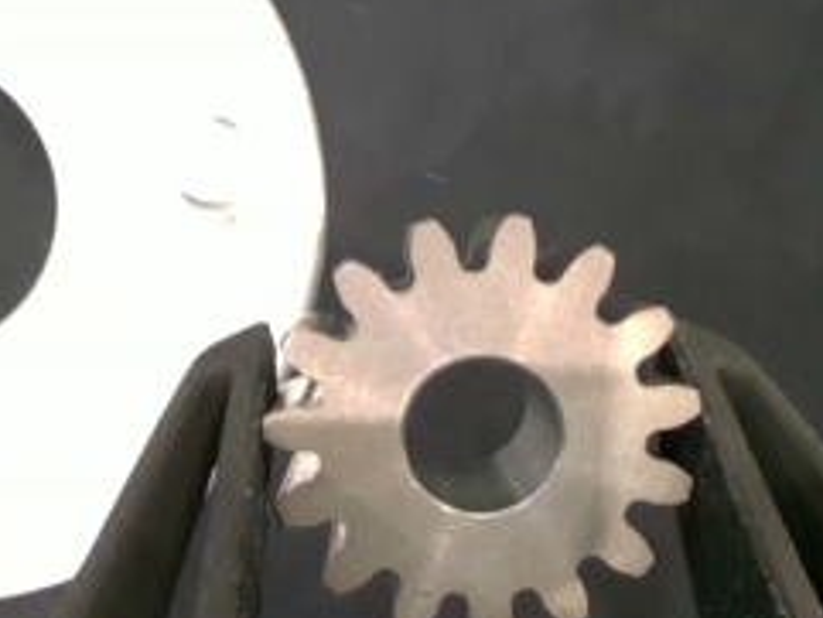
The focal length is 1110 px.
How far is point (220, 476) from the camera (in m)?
0.097
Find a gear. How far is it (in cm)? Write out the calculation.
Location: (486, 530)
Edges: (460, 591), (508, 219)
Size in the image = sqrt((508 - 460)**2 + (591 - 219)**2) = 375 px
Real size ~ 3.5 cm
Depth = focal length * real size / size in the image = 1110 * 3.5 / 375 = 10.4 cm
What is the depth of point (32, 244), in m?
0.197
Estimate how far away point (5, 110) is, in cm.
19.4
